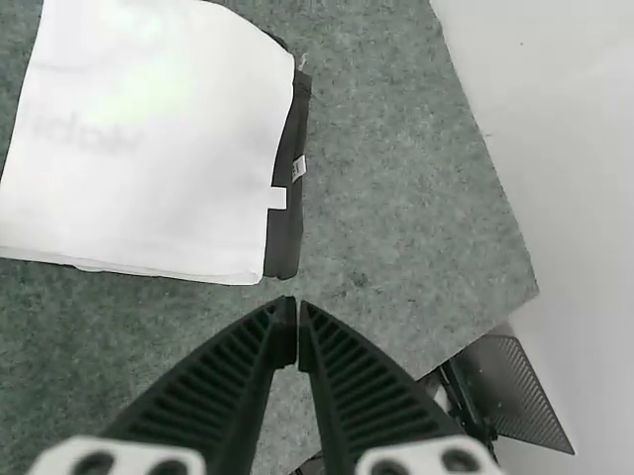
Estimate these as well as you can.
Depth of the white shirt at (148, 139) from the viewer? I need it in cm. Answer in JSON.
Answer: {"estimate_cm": 25.9}
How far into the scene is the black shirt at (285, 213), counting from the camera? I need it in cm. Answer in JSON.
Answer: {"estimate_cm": 28.4}
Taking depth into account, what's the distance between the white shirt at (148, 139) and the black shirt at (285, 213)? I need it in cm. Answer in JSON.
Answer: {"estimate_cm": 9.1}
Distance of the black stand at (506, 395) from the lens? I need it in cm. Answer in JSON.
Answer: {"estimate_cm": 86.1}
